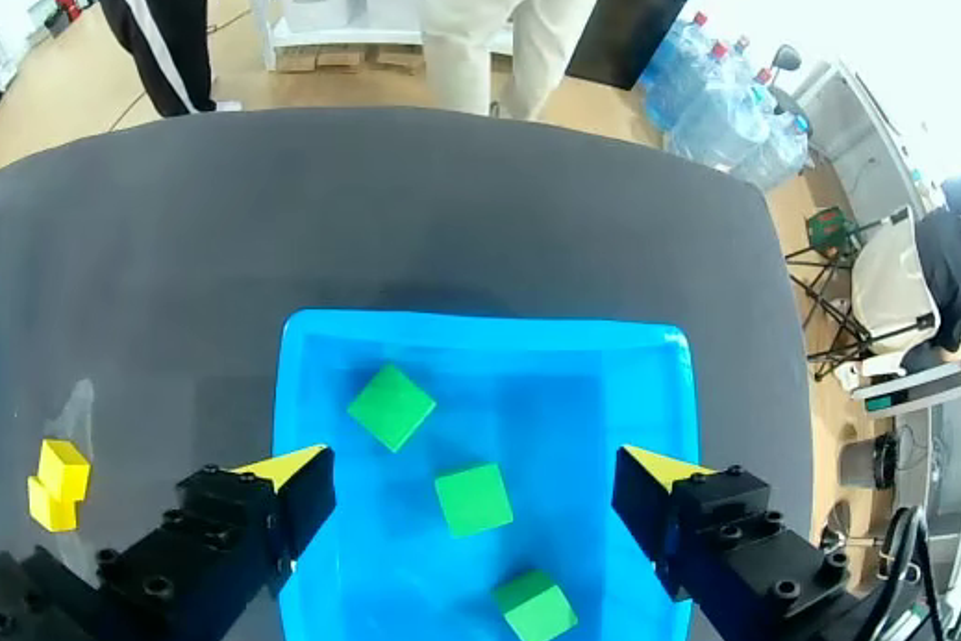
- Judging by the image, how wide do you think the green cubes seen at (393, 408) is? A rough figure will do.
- 3 centimetres
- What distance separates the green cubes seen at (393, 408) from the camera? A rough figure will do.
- 17 centimetres
